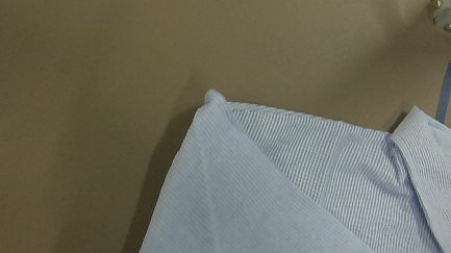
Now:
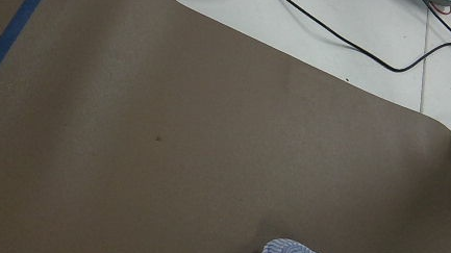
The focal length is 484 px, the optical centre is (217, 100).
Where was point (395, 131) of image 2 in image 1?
out of view
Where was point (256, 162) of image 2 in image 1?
out of view
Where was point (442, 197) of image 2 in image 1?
[410, 47]
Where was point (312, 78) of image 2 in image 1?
out of view
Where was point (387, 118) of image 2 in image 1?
out of view
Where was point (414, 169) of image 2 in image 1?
[388, 22]
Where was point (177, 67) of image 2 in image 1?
out of view
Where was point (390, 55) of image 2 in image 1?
out of view
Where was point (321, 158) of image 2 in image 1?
[305, 2]
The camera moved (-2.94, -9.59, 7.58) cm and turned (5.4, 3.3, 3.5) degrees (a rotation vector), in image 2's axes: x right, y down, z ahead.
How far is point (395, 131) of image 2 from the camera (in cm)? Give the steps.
In image 1: out of view, so can't triangulate
Depth ≈ 40.8 cm
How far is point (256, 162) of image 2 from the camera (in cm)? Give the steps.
In image 1: out of view, so can't triangulate
Depth ≈ 35.1 cm
